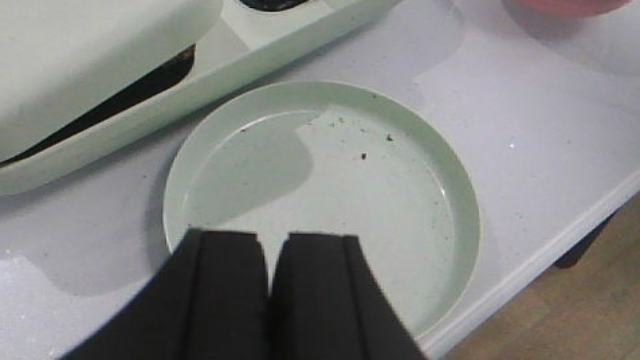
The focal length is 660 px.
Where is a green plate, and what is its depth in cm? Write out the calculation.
Location: (297, 156)
Edge pixels: (187, 139), (477, 243)
Span in pixels = sqrt((477 - 187)**2 + (243 - 139)**2) = 308 px
True span ~ 18.2 cm
Depth = focal length * true span / span in pixels = 660 * 18.2 / 308 = 39.0 cm
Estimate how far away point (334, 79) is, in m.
0.466
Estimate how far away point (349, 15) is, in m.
0.437
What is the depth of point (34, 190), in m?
0.403
